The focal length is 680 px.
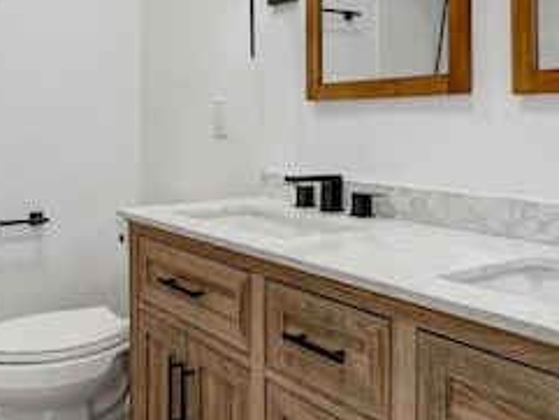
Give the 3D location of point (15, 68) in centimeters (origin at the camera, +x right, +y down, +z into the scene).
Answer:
(-103, -55, 254)

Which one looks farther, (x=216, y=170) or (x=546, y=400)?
(x=216, y=170)

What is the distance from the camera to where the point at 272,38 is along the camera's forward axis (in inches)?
85.9

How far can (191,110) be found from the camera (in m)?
2.57

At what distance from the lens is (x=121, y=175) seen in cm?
287

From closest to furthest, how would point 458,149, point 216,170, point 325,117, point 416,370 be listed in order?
1. point 416,370
2. point 458,149
3. point 325,117
4. point 216,170

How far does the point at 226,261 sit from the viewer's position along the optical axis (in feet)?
4.82

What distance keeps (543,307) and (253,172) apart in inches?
56.3

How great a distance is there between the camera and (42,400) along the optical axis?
2.05 metres

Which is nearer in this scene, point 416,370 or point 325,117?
point 416,370

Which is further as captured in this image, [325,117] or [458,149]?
[325,117]

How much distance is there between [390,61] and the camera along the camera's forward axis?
1.79m

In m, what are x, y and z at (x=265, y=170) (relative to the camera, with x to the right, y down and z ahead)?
(-0.05, -0.14, 2.25)

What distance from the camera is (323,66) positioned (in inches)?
78.8

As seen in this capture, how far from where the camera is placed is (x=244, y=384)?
1447 millimetres

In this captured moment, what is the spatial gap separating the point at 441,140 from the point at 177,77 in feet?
4.20

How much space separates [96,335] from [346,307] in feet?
4.04

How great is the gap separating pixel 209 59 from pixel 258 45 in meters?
0.28

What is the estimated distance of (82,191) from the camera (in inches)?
109

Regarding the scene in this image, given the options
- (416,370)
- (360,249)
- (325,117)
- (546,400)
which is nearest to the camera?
(546,400)

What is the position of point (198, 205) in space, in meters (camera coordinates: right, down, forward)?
(-0.24, -0.02, 2.02)

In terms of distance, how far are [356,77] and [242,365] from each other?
879mm

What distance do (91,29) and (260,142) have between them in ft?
3.30
